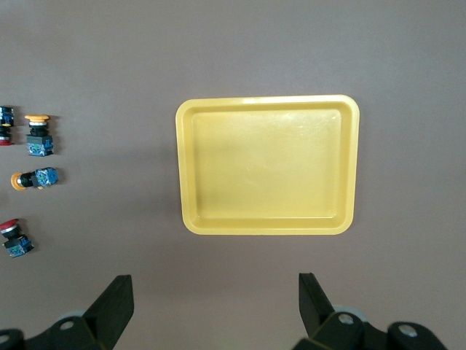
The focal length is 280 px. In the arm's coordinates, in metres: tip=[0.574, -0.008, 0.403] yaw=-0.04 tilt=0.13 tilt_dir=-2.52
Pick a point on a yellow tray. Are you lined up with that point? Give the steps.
Yellow tray: pixel (268, 164)
Spot straight below the gripper: (247, 166)
Gap right in the picture ≈ 0.041 m
Gap up in the picture ≈ 0.004 m
Picture right, in the arm's axes = (cos(yaw), sin(yaw)) = (cos(-0.04), sin(-0.04)) = (0.999, -0.040)
Picture up, in the arm's axes = (-sin(yaw), cos(yaw)) = (0.040, 0.999)
Move = gap right · picture right + gap up · picture up = 0.041 · (0.999, -0.040) + 0.004 · (0.040, 0.999) = (0.041, 0.002) m
New position = tip + move = (0.574, -0.008) + (0.041, 0.002) = (0.615, -0.006) m
Length of the move = √(0.041² + 0.002²) = 0.041 m
Lined up (within 0.02 m)? 0.041 ≥ 0.02, so no
